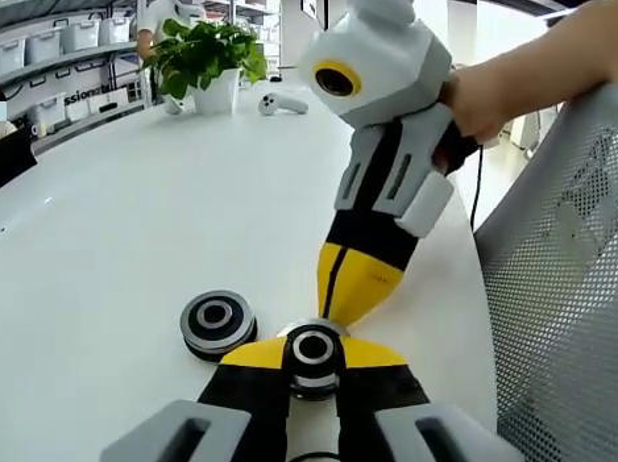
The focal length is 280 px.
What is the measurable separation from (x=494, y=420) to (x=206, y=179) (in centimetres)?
36.7

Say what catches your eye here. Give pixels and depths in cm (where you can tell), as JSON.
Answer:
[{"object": "small metal wheel", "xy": [312, 352], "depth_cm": 13.0}, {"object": "mesh chair", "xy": [606, 287]}]

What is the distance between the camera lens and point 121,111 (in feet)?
5.917

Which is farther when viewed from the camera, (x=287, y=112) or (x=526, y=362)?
(x=287, y=112)

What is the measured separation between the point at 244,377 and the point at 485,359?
0.443 ft

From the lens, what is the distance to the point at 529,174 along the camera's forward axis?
185 millimetres

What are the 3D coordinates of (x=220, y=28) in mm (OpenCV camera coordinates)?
(-256, -556, 594)

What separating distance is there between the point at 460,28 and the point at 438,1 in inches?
27.60

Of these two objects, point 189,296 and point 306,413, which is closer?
point 306,413

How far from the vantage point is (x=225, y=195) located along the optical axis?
0.296 metres

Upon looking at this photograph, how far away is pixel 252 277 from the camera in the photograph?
0.634 feet

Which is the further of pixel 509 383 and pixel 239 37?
pixel 239 37

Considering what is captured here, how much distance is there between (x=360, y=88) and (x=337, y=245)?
88mm

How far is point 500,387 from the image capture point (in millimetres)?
121

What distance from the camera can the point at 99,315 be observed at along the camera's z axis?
0.152 meters

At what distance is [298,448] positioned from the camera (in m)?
0.098

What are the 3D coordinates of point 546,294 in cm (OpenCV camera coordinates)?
(15.8, 4.6, 13.3)

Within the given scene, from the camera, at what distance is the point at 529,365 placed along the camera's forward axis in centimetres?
11.5
